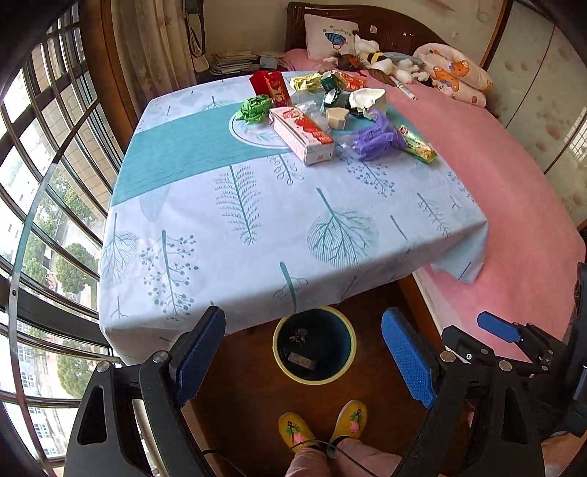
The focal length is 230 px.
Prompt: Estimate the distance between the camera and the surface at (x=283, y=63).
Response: 102.9 centimetres

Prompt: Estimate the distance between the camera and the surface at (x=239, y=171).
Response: 32.9 centimetres

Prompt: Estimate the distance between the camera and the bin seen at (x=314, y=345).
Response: 83.7 centimetres

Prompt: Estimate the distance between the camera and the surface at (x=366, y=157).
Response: 35.4 centimetres

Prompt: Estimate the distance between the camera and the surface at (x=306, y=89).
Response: 46.5 centimetres

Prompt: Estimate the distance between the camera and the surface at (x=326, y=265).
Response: 26.8 centimetres

